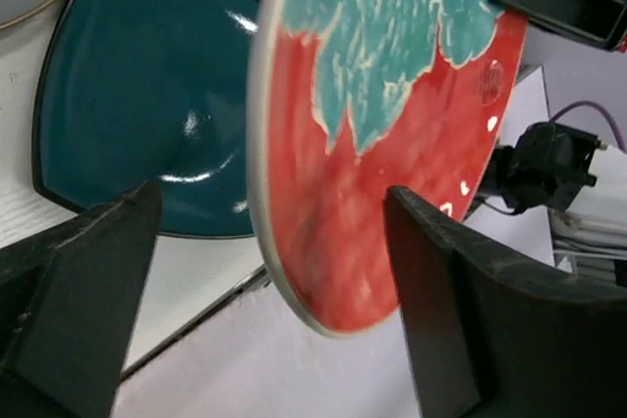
[request] How distant is the dark-teal square plate at pixel (x=142, y=89) from the gripper fingertips in centimeters?
[reply] 19.0
